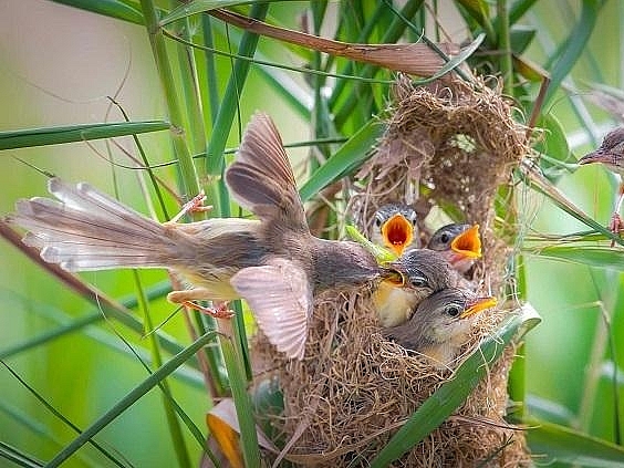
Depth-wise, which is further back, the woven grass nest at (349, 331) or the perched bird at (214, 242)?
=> The woven grass nest, I'd say.
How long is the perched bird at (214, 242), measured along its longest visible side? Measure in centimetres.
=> I'd put the perched bird at (214, 242) at 12.1 centimeters.
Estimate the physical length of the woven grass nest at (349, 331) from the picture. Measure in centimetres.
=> About 16.1 centimeters, I think.
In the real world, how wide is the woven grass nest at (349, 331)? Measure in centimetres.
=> Maybe 7.9 centimeters.
